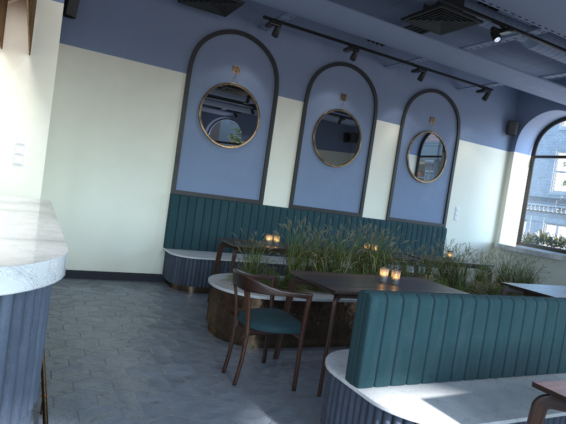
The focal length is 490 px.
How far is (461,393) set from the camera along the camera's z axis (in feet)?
8.74

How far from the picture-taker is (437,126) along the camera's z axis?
26.8ft

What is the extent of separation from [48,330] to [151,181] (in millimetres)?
2544

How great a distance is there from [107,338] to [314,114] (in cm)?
436

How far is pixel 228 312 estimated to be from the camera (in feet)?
14.1

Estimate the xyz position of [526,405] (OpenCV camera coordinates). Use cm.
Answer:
(131, 104, 263)

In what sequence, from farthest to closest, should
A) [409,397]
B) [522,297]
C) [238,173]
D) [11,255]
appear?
1. [238,173]
2. [522,297]
3. [409,397]
4. [11,255]

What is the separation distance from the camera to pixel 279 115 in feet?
22.4

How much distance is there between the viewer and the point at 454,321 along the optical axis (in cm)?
278

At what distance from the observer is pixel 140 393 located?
3.11m

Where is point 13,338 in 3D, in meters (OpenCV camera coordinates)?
(-0.90, 0.42, 1.63)

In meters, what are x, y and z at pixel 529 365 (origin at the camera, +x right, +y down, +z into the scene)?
(1.58, 0.98, 3.13)

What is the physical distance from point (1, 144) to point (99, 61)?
2121 millimetres

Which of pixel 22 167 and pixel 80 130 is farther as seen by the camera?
pixel 80 130

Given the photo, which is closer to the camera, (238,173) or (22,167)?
(22,167)

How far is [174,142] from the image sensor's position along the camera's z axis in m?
6.21

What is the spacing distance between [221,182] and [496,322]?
14.1ft

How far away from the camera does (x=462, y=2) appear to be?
5.21 metres

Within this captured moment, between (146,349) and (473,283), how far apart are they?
3.82 m

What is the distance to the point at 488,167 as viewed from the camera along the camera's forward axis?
880 cm

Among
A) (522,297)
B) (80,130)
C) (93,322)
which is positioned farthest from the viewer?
(80,130)

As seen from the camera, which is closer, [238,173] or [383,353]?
[383,353]

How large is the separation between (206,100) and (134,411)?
4.33 metres
